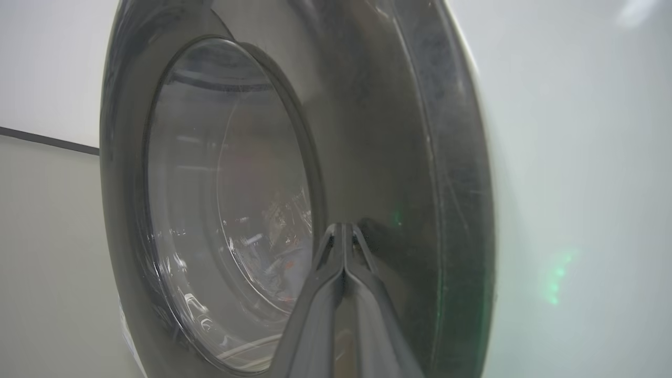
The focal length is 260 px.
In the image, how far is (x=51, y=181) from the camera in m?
0.901

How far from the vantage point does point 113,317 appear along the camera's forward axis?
54.3cm

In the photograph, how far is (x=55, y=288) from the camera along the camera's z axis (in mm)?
557

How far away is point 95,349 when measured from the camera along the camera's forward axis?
0.477 meters

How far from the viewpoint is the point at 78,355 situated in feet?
1.498

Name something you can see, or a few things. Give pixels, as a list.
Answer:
- glass window (226, 210)
- washing machine door (378, 132)

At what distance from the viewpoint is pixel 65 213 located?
78.4 cm

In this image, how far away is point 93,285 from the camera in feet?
1.969

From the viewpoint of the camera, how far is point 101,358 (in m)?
0.466
